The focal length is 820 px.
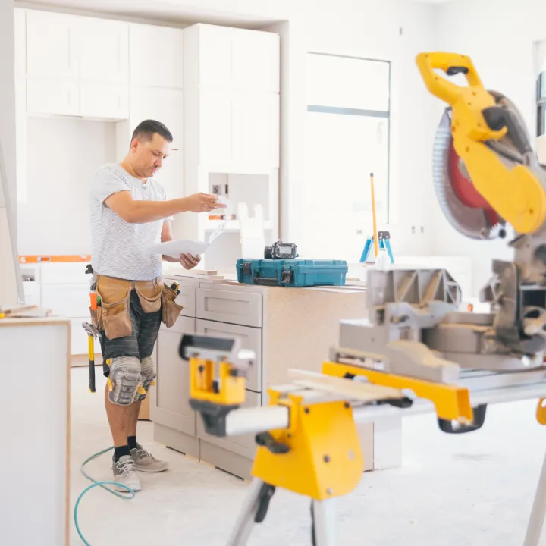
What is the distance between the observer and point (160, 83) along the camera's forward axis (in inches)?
270

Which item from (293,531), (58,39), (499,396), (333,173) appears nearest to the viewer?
(499,396)

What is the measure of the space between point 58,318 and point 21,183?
4.40 m

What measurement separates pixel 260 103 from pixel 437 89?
18.3 feet

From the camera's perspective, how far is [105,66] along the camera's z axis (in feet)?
21.7

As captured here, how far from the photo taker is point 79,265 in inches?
248

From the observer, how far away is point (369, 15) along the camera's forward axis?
7.98m

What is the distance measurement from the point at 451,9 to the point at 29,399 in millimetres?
7176

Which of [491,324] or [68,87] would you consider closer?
[491,324]

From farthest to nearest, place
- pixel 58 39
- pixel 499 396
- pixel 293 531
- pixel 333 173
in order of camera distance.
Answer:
pixel 333 173
pixel 58 39
pixel 293 531
pixel 499 396

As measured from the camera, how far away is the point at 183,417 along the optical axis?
3.65 meters

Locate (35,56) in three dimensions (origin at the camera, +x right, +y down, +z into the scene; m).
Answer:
(-1.82, -1.66, 6.32)

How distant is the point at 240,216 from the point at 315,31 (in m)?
3.56

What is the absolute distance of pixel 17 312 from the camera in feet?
7.89

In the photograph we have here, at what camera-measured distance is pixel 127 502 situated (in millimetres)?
3008

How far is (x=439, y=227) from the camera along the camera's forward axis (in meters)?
8.49

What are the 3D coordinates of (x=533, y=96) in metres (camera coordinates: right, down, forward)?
(2.31, -1.57, 7.32)

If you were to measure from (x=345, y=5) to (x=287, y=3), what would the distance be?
0.85 metres

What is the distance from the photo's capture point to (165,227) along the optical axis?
3.67 metres

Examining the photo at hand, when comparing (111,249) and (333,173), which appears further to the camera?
(333,173)

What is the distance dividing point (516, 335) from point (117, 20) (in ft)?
20.0

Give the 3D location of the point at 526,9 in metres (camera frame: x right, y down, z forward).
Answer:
(2.27, -2.36, 7.37)
